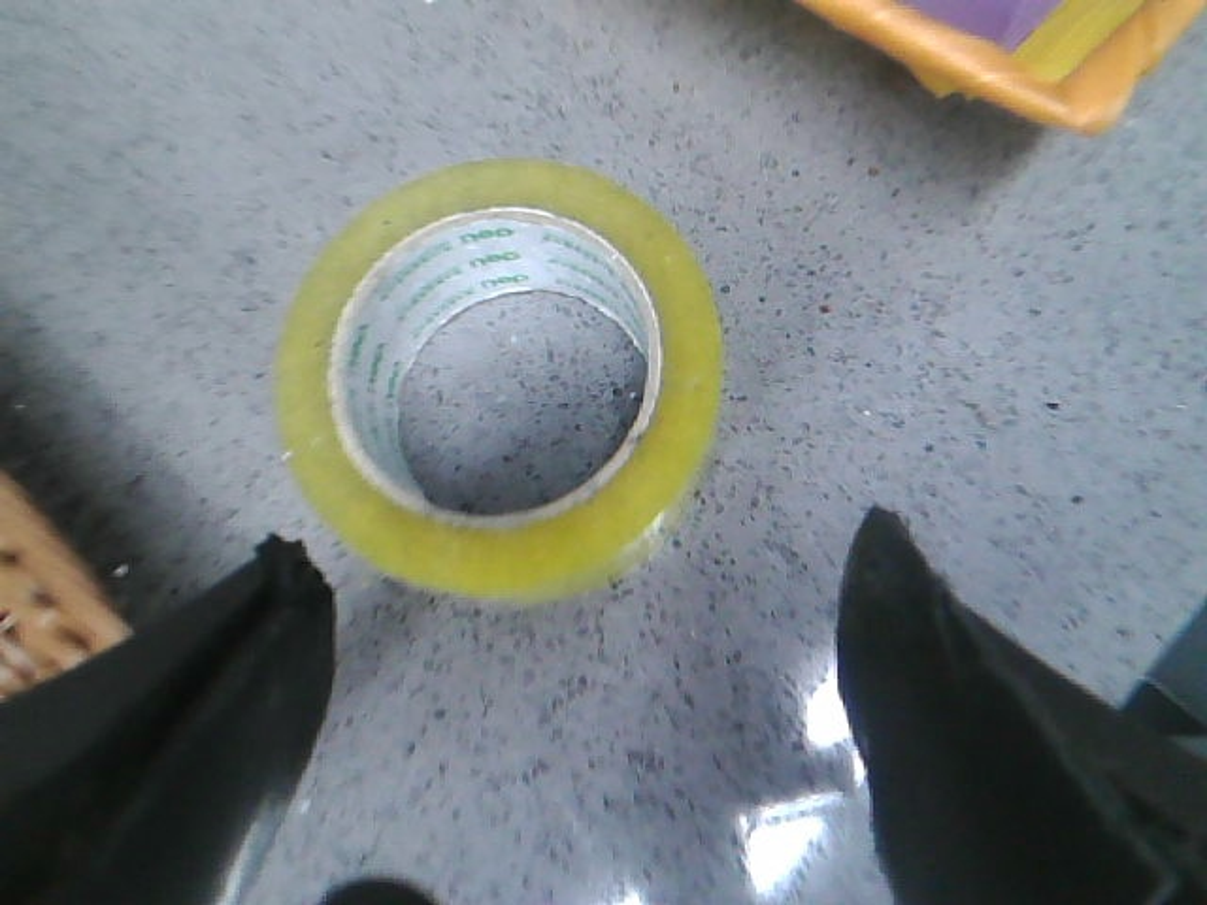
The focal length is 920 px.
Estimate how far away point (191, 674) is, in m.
0.080
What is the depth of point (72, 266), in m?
0.296
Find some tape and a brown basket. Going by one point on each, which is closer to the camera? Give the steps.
Tape: pixel (472, 234), depth ~ 24.3 cm
Brown basket: pixel (57, 617), depth ~ 19.7 cm
Comparison: 19.7 < 24.3
Closer to the camera: brown basket
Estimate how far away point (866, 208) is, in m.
0.278
